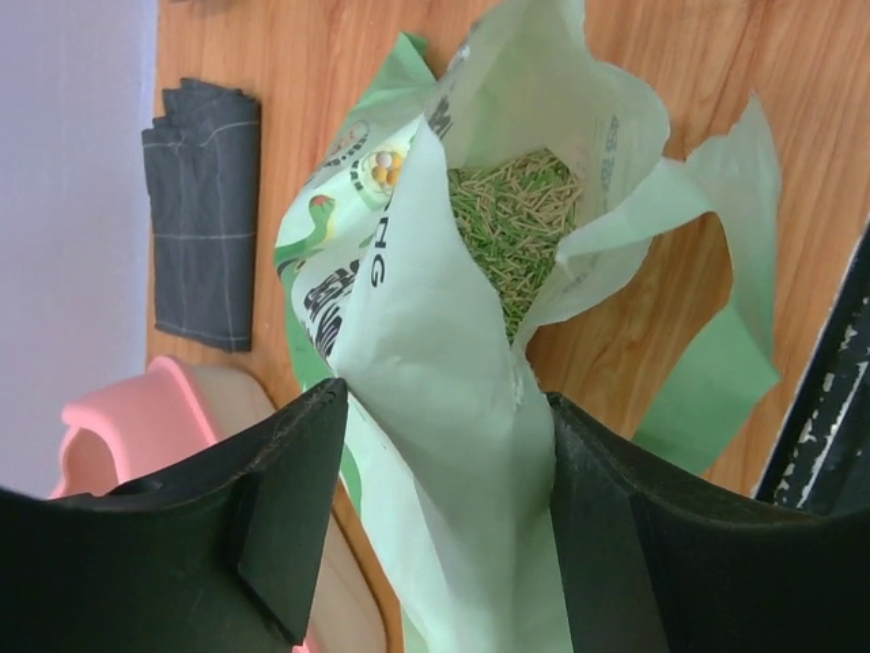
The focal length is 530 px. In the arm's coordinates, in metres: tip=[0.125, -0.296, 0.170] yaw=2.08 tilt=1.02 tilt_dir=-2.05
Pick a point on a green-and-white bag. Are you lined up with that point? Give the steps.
Green-and-white bag: at (449, 461)
Spot straight below the gripper: (440, 397)
Offset right in the picture ≈ 0.018 m
Offset up in the picture ≈ -0.011 m
Picture right, in the arm's axes = (cos(yaw), sin(yaw)) = (cos(2.08), sin(2.08)) = (-0.487, 0.873)
Picture up, in the arm's axes = (-sin(yaw), cos(yaw)) = (-0.873, -0.487)
Move = offset right × picture right + offset up × picture up = 0.018 × (-0.487, 0.873) + (-0.011) × (-0.873, -0.487) = (0.001, 0.021) m
New position = tip + move = (0.125, -0.296) + (0.001, 0.021) = (0.126, -0.275) m
Distance to move = √(0.001² + 0.021²) = 0.021 m
Lined up (within 0.02 m)? 0.021 ≥ 0.02, so no
